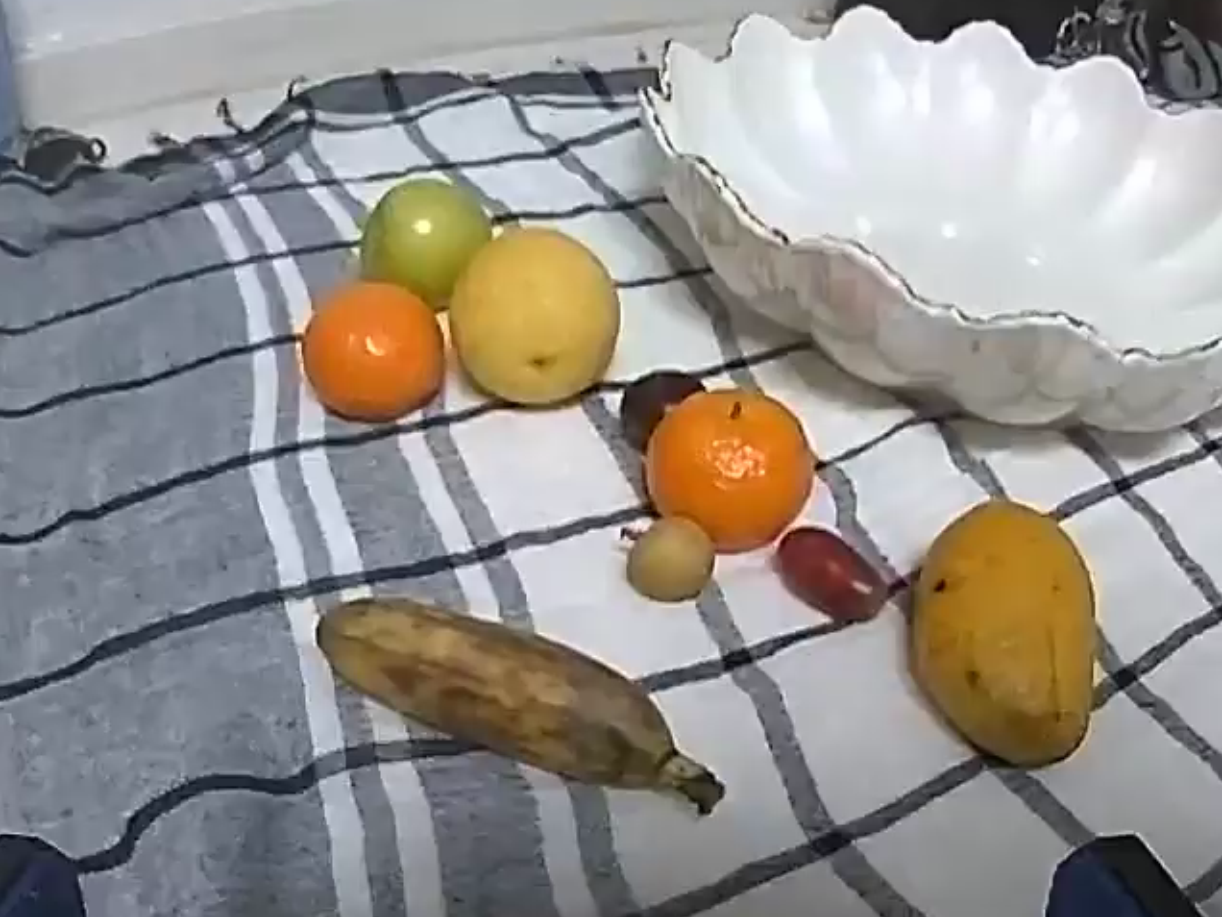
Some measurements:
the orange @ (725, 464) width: 5 centimeters.
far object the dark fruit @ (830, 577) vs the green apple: The green apple.
